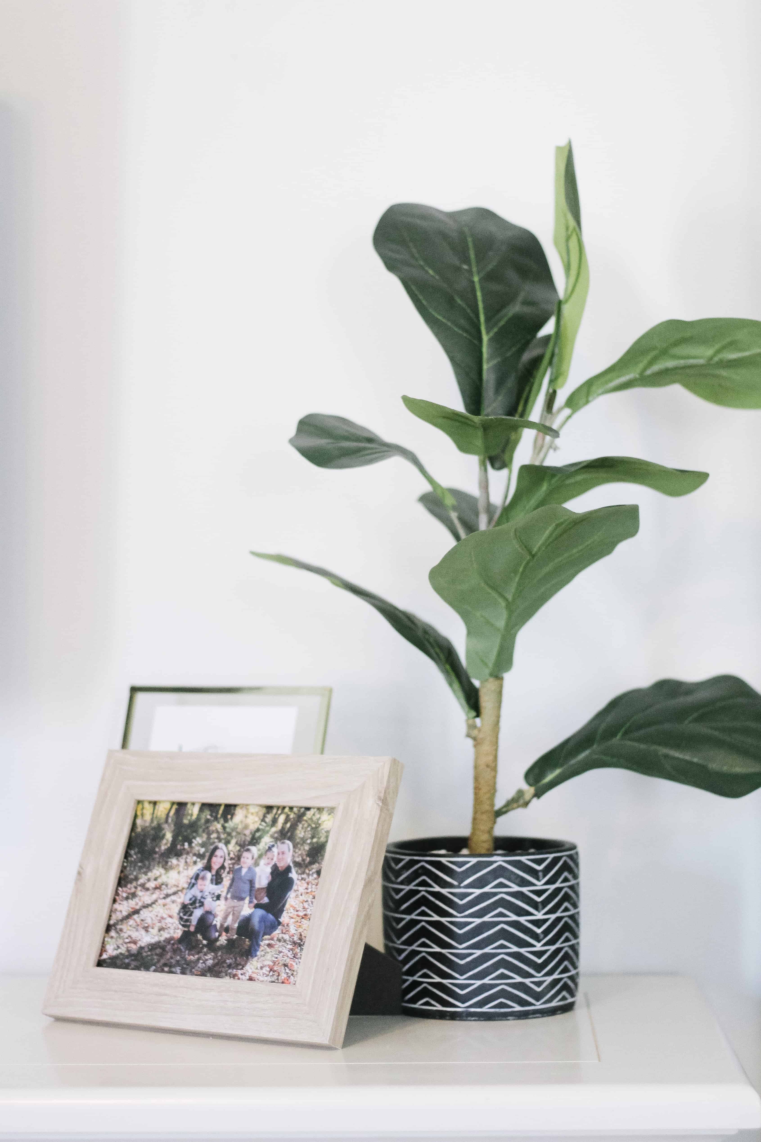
What distance separates the green leaf located at [570, 264] from the camera? No need to be exact. From where the picture was taken, the green leaf located at [570, 264] is about 104 centimeters away.
Checking: how far is the black ceramic planter from my camera right now? No need to be exact. Along the camera's viewing axis, the black ceramic planter is 103 centimeters out.
How long would a straight line from the family photograph located at [216, 890] to the green leaf located at [570, 264] be? No need to be exact. The Euclidean distance from the family photograph located at [216, 890] to the green leaf located at [570, 264] measures 53 centimeters.
Could you estimate how far the black frame back stand is from the camera? No need to be exact. The picture puts the black frame back stand at a depth of 105 centimeters.
Give the depth of pixel [42, 879] relative to the camera. No need to be exact. Pixel [42, 879] sits 125 centimeters from the camera.
For this photo, is the family photograph or pixel [655, 406] closer to the camera? Comparing the family photograph and pixel [655, 406], the smaller distance from the camera belongs to the family photograph.
I need to know which is nearer the camera, pixel [500, 597] or pixel [398, 571]. Comparing pixel [500, 597] with pixel [398, 571], the nearer to the camera is pixel [500, 597].
